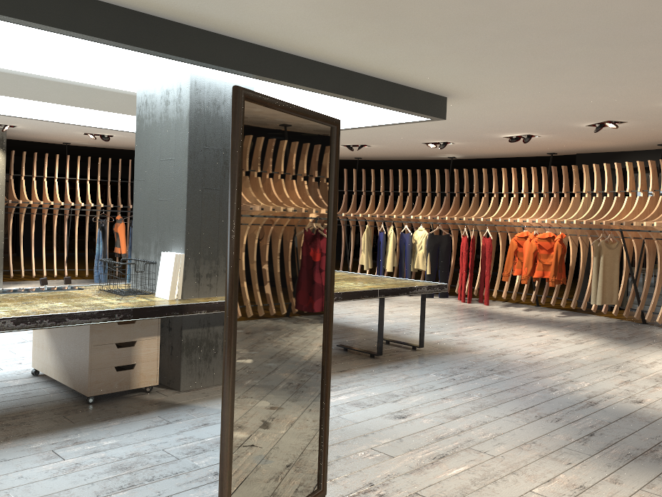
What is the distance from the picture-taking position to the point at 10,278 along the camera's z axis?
12.8 m

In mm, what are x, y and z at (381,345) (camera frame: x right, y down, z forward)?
(521, 1007, 6571)

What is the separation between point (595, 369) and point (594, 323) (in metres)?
3.43

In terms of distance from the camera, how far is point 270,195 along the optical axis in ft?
8.26

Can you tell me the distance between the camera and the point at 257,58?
4.97 metres

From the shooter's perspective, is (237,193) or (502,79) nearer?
(237,193)

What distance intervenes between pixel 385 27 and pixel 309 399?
2.73 meters

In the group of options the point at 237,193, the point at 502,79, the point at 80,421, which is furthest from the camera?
the point at 502,79

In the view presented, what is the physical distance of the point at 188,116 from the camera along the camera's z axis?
5010 millimetres

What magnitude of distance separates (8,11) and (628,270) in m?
9.38

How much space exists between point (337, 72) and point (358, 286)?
2175 mm

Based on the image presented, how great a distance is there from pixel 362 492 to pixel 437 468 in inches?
23.0

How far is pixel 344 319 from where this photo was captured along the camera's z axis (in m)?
9.07

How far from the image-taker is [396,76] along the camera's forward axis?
231 inches

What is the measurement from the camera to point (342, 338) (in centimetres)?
764

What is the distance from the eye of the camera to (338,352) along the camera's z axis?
6.82 meters

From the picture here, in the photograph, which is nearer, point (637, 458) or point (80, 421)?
point (637, 458)

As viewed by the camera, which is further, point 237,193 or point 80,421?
point 80,421

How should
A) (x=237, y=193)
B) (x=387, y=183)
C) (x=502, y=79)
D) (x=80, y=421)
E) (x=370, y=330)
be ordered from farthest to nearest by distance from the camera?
(x=387, y=183)
(x=370, y=330)
(x=502, y=79)
(x=80, y=421)
(x=237, y=193)

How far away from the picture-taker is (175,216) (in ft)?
16.9

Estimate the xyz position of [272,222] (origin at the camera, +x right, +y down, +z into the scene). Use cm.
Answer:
(-24, -10, 254)

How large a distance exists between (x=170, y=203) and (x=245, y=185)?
119 inches

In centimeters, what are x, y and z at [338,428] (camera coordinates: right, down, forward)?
(5, 123, 435)
